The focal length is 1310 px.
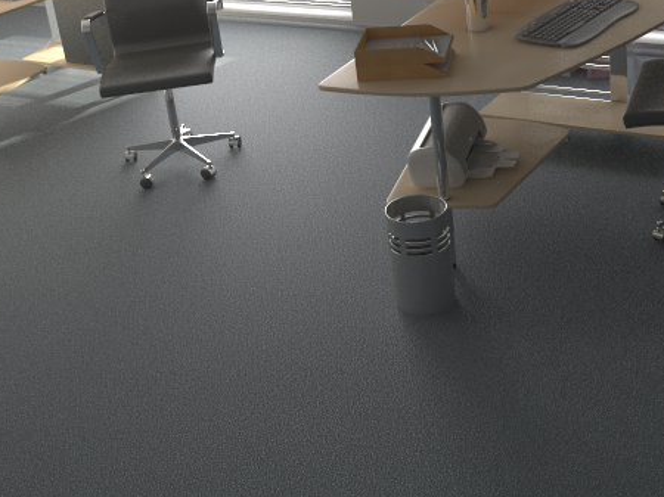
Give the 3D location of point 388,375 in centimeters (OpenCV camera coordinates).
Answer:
(18, 41, 429)

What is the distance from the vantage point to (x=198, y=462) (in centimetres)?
400

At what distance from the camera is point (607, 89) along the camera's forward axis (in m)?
6.08

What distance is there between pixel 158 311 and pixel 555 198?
1.61 metres

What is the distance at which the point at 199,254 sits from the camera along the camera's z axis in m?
5.16

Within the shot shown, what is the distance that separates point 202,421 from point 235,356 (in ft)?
1.22

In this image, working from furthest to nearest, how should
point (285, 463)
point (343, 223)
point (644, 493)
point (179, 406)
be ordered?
point (343, 223), point (179, 406), point (285, 463), point (644, 493)

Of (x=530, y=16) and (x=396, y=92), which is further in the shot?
(x=530, y=16)

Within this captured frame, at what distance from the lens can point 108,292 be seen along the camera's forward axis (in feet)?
16.3

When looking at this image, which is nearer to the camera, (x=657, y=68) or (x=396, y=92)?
(x=396, y=92)

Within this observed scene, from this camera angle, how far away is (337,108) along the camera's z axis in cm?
628

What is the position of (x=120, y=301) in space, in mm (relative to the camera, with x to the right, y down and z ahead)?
(-800, 202, 4908)

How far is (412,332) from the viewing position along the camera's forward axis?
177 inches

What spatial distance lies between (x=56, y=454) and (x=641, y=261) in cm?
213

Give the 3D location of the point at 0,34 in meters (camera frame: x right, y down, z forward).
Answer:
(-2.08, -1.35, 8.04)

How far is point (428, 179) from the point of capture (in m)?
4.77

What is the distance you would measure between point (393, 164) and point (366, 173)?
0.13 m

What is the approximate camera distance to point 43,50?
23.7 feet

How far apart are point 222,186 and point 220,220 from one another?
1.06 feet

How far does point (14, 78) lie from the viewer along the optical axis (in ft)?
21.1

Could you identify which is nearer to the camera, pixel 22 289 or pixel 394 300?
pixel 394 300

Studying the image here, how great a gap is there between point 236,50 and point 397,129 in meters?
1.55

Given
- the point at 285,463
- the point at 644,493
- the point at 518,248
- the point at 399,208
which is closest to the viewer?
the point at 644,493
